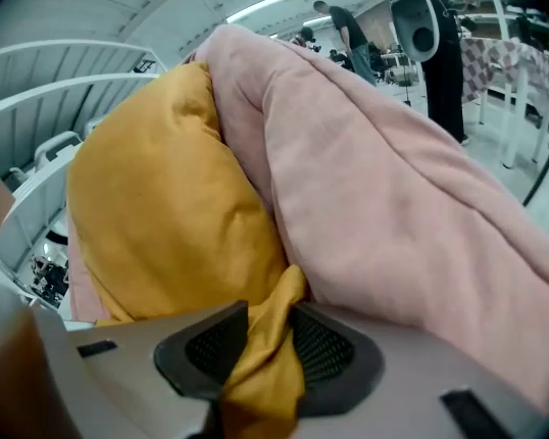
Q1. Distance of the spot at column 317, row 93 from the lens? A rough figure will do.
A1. Roughly 0.11 meters.

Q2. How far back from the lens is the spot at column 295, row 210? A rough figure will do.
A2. Roughly 0.12 meters.

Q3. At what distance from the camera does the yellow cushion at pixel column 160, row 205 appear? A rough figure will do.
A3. Roughly 0.13 meters.

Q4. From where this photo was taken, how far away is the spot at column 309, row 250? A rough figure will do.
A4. Roughly 0.10 meters.

